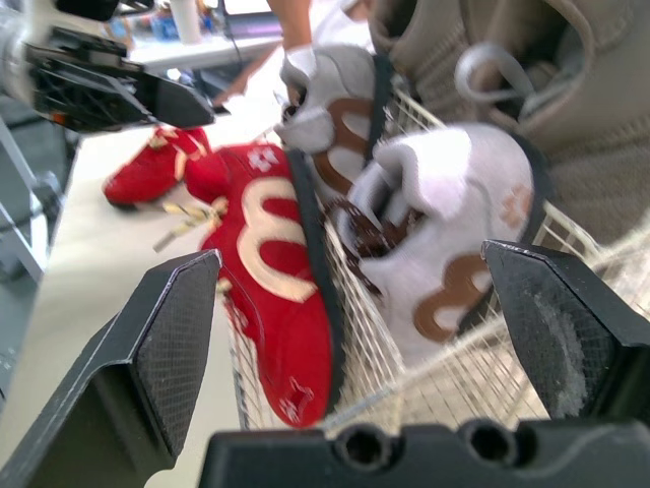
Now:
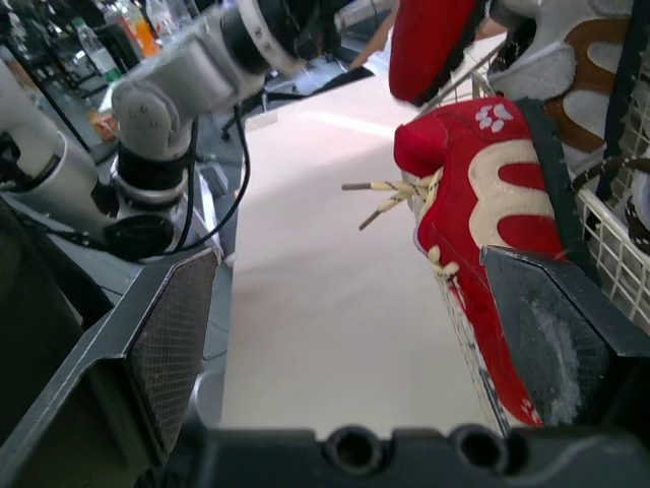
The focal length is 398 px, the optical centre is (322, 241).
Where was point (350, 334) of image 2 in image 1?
hidden
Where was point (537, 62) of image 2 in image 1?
[308, 122]
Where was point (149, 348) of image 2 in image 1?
on the gripper
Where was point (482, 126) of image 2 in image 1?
[253, 165]
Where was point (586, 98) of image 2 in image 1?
[345, 155]
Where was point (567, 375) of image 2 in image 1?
on the gripper
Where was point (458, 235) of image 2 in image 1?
[229, 255]
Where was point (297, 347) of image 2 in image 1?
hidden
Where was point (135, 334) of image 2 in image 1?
on the gripper
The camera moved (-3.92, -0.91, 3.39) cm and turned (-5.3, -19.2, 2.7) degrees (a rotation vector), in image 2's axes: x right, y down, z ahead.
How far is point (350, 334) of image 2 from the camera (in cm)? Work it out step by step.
In image 1: hidden, so can't triangulate
Depth by eye: about 32.8 cm
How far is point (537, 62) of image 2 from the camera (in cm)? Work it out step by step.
In image 1: (308, 122)
Lens distortion: small
Corrected for the turn = (308, 122) rotated by (5.3, 19.2, -2.7) degrees = (440, 72)
Shift in x = 440 - 537 = -97 px
Pixels from centre = 440 - 322 = 118 px
Depth = (focal length * move right - pixels from centre * move ahead) / shift = (398 * (-3.92) - 118 * 3.39) / (-97) = (-1560.16 - 400.02) / (-97) = -1960.18 / (-97) = 20.2 cm
